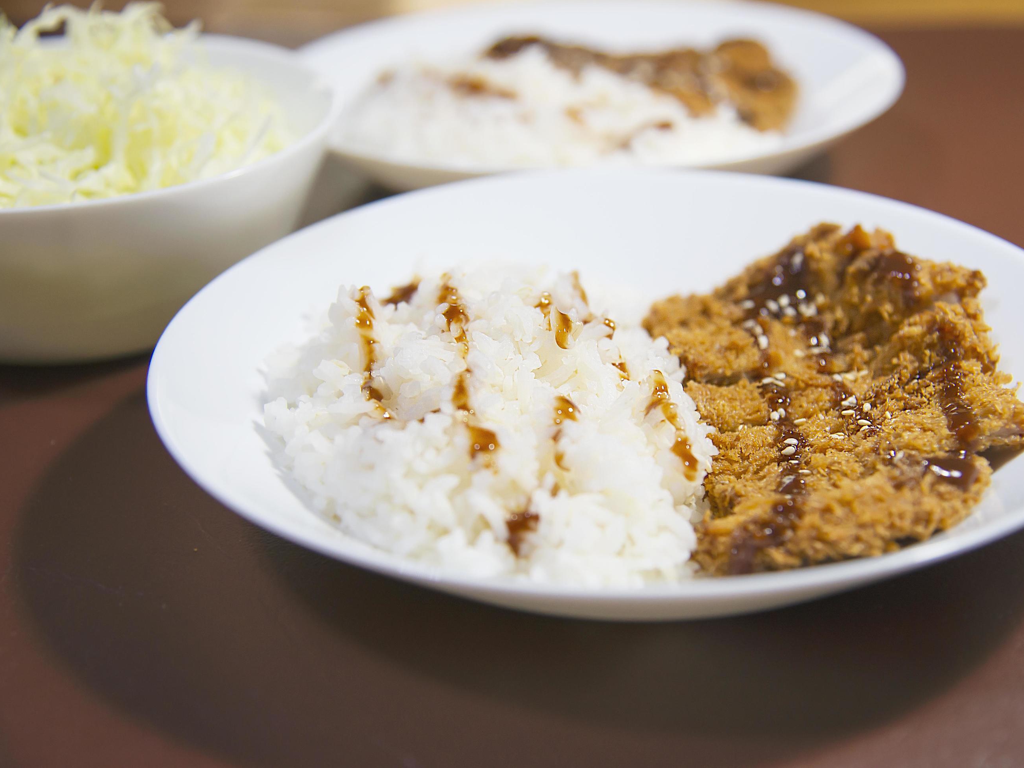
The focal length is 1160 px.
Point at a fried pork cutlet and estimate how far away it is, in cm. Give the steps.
Position in the image: (840, 401)
Opposite edges: (698, 527), (983, 283)
Apparent size = sqrt((983 - 698)**2 + (527 - 283)**2) = 375 px
Physical size ~ 9.5 cm
Depth = focal length * physical size / apparent size = 1160 * 9.5 / 375 = 29.4 cm
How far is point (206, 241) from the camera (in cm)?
34.3
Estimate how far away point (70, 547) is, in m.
0.286
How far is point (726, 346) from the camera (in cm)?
31.8
